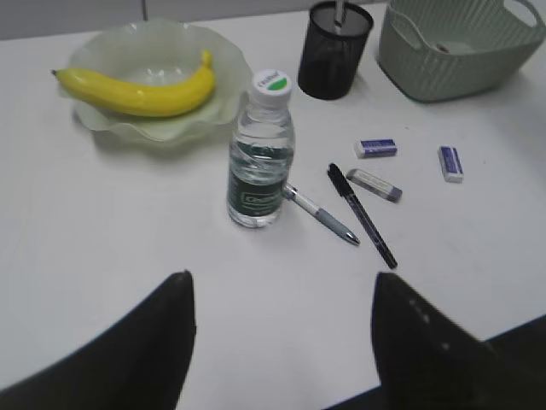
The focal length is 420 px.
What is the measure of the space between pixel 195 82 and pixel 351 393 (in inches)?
14.80

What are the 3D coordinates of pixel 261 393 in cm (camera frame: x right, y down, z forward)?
(-0.9, 16.5, 34.2)

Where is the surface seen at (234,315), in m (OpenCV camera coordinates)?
(-0.035, 0.113, 0.378)

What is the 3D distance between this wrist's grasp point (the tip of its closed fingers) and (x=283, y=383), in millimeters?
261

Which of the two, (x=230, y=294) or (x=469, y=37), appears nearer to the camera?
(x=230, y=294)

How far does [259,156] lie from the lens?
34.7 cm

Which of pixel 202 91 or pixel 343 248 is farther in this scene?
pixel 202 91

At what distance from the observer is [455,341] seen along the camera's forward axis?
0.082 metres

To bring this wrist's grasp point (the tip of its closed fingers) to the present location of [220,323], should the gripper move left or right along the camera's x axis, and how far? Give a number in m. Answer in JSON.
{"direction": "left", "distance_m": 0.049}

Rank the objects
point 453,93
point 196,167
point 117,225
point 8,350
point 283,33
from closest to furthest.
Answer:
point 8,350 < point 117,225 < point 196,167 < point 453,93 < point 283,33

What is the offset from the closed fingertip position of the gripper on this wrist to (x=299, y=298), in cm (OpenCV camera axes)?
(2.2, 7.1, 27.4)

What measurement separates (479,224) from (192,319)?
17.09 inches

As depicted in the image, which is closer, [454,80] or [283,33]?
[454,80]

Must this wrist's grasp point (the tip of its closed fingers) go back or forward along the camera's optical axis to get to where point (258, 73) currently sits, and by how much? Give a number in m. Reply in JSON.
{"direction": "forward", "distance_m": 0.204}

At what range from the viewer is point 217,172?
1.557 ft

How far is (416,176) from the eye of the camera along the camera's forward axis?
50.4 centimetres

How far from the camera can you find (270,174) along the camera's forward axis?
36.4 centimetres

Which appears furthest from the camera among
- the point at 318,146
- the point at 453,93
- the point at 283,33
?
the point at 283,33

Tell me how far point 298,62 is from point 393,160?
0.695 feet

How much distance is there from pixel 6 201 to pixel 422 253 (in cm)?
42.7

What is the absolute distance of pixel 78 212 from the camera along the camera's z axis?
1.393ft

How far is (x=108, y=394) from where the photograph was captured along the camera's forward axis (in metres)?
0.065

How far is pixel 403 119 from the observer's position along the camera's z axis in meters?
0.564

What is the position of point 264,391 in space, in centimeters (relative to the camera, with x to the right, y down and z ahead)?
(-0.7, 16.4, 34.4)

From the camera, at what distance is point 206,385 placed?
0.341 meters

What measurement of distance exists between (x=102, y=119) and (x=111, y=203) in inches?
3.99
